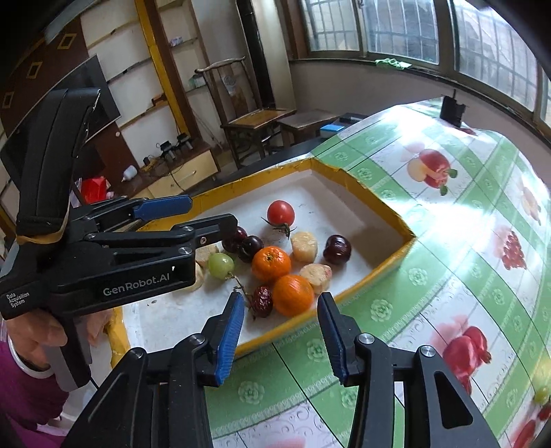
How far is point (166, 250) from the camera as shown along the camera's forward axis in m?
0.092

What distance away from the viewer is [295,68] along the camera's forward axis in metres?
1.416

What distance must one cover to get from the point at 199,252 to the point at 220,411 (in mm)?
167

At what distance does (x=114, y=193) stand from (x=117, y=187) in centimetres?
7.9

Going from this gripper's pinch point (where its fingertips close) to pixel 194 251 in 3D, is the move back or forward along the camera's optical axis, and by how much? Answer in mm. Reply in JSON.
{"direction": "back", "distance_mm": 30}

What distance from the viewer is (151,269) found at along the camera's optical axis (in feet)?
0.268

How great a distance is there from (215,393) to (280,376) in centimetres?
6.0

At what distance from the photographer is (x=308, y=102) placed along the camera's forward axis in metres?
1.603

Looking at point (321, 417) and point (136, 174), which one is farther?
point (136, 174)

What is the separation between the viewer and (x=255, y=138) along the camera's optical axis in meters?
1.259

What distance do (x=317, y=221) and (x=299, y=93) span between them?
194.5cm

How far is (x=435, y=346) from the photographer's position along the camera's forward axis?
135 mm

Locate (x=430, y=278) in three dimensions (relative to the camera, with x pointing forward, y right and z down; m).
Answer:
(0.177, 0.160, 0.035)

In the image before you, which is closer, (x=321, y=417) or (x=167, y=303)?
(x=321, y=417)

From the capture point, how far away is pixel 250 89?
4.602 ft

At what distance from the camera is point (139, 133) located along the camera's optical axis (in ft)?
4.544

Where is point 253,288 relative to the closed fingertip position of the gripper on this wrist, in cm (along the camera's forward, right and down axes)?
(7.4, -2.4, 0.6)

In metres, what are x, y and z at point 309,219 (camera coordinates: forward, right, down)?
(0.250, 0.038, -0.031)

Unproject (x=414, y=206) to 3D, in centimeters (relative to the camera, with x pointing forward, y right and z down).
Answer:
(23.9, 18.5, -5.1)

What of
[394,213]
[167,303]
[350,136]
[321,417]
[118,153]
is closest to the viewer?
[321,417]

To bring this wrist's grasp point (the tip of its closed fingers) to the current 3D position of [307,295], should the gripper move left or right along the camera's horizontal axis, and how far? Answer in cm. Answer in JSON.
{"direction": "right", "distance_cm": 2.3}

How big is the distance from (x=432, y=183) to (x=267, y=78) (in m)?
1.688

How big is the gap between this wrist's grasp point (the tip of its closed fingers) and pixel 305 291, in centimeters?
4.2

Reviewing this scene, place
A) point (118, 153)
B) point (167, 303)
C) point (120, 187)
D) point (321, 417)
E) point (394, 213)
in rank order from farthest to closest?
1. point (120, 187)
2. point (118, 153)
3. point (167, 303)
4. point (394, 213)
5. point (321, 417)

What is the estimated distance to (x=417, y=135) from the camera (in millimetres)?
276

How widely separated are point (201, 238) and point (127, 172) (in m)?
1.959
